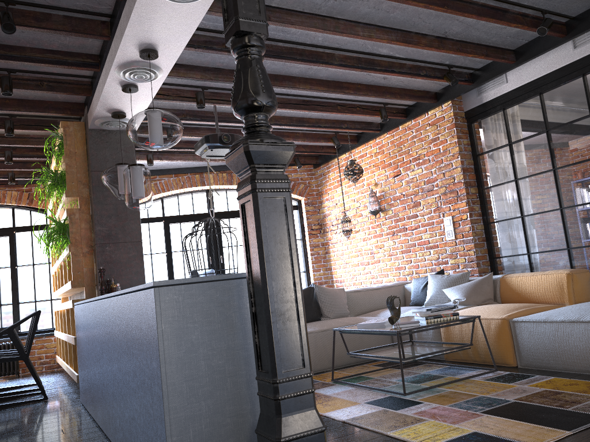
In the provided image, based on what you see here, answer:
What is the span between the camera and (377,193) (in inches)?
268

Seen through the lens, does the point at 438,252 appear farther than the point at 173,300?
Yes

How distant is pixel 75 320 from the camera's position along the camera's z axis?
4.53 meters

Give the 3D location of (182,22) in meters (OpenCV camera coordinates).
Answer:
(-0.68, -1.22, 3.08)

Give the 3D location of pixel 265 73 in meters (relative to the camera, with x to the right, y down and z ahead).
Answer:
(-0.11, -0.54, 1.85)

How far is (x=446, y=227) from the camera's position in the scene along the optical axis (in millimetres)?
5706

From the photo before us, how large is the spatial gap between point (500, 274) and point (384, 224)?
1729 mm

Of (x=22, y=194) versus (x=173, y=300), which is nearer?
(x=173, y=300)

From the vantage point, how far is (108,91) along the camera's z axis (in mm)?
3945

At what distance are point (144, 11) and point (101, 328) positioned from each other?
1859mm

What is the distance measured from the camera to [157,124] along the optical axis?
3.17 metres

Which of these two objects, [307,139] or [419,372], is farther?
[307,139]

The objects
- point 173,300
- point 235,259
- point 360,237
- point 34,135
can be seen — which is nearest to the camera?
point 173,300

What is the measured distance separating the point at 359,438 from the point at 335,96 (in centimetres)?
387

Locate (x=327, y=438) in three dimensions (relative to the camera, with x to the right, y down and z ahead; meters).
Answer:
(0.16, 1.06, 2.54)

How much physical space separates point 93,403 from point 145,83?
2.35 metres

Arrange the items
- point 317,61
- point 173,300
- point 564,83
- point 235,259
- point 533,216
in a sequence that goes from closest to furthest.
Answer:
1. point 173,300
2. point 317,61
3. point 564,83
4. point 533,216
5. point 235,259

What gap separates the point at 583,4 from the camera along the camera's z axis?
409cm

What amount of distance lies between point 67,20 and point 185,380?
8.95ft

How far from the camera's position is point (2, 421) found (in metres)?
3.92

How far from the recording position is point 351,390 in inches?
139

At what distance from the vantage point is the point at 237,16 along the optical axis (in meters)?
1.82

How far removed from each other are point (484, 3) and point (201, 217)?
17.2 ft
